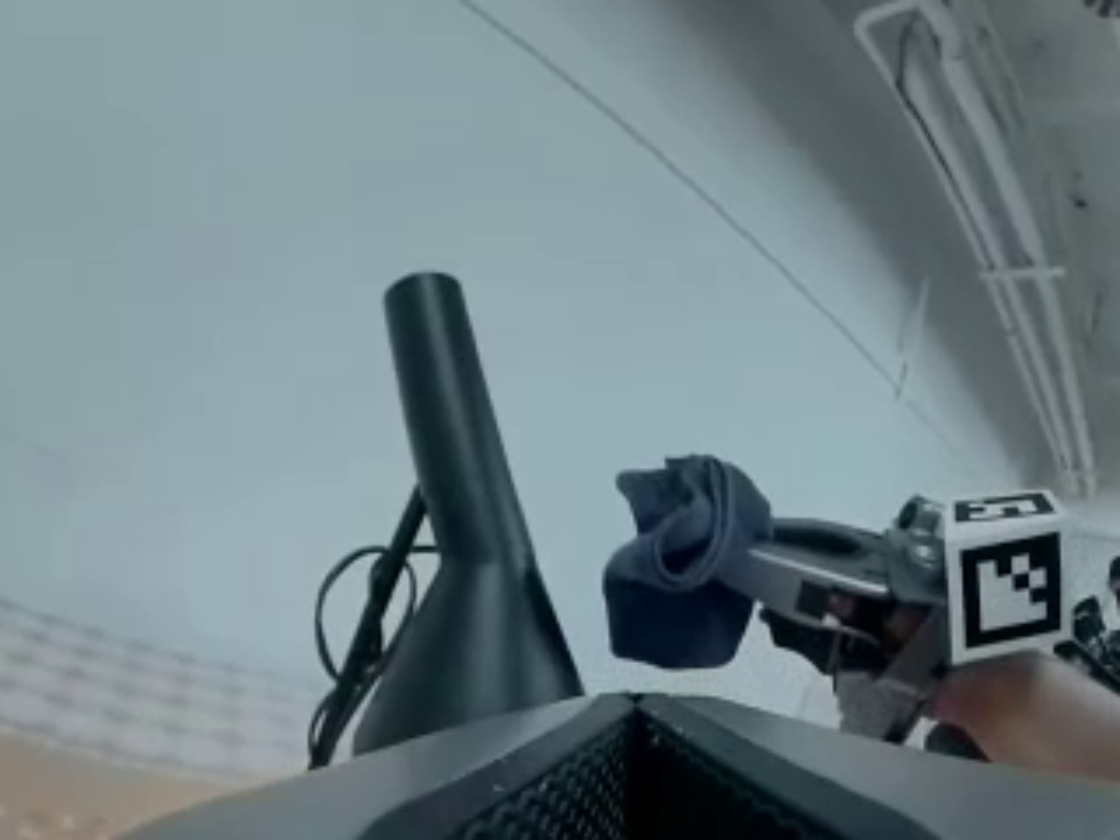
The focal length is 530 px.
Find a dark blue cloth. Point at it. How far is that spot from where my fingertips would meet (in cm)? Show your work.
Where the fingertips would meet: at (666, 671), depth ≈ 11.0 cm
Dark blue cloth: at (698, 512), depth ≈ 27.8 cm
Forward = object depth − fingertip depth = 27.8 − 11.0 = 16.8 cm
Right of the fingertips ≈ 2.8 cm
Down from the fingertips ≈ -0.8 cm
Distance = √(forward² + right² + down²) = √(16.8² + 2.8² + (-0.8)²) = 17.1 cm
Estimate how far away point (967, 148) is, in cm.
163.0
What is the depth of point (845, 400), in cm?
197.4
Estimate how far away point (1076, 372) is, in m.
2.581
